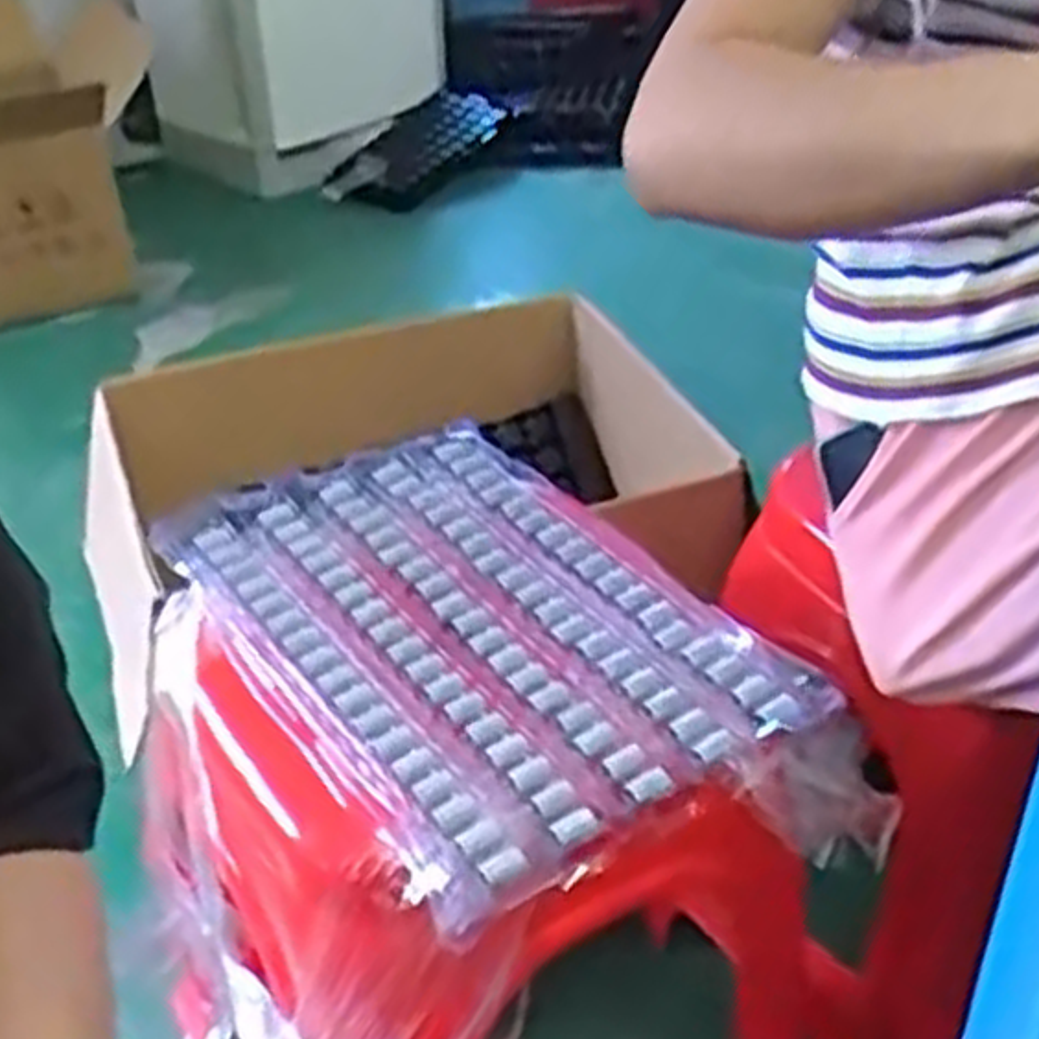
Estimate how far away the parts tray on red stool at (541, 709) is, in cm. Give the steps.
Opposite edges: (278, 477), (573, 875)
Real size across the view ≈ 28.8 cm
Apparent size = √((573 − 278)² + (875 − 477)²) = 495 px
Focal length ≈ 1320 px
Distance from the camera = focal length × real size / apparent size = 1320 × 28.8 / 495 = 76.8 cm
